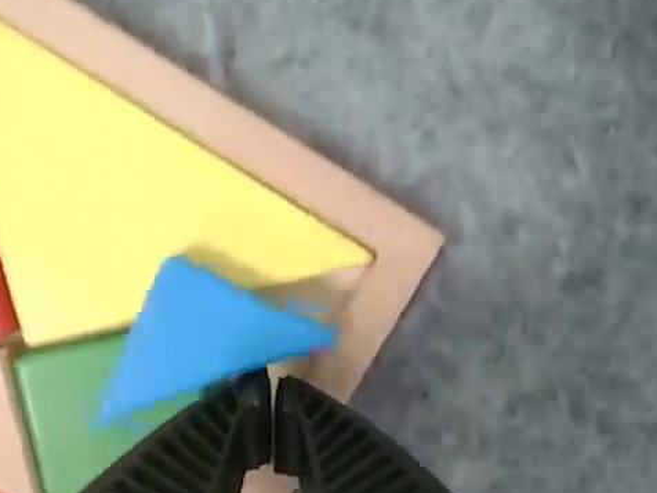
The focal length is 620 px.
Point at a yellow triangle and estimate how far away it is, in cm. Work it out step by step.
Location: (101, 192)
Endpoints: (19, 329), (151, 116)
Span in pixels = √((151 - 19)² + (329 - 116)²) = 251 px
Real span ≈ 4.6 cm
Depth = focal length · real span / span in pixels = 620 · 4.6 / 251 = 11.4 cm
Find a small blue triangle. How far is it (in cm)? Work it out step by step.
Location: (206, 332)
Endpoints: (174, 257), (218, 380)
Span in pixels = √((218 - 174)² + (380 - 257)²) = 131 px
Real span ≈ 2.4 cm
Depth = focal length · real span / span in pixels = 620 · 2.4 / 131 = 11.4 cm
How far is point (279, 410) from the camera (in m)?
0.120
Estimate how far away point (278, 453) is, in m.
0.120
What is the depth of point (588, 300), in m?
0.132
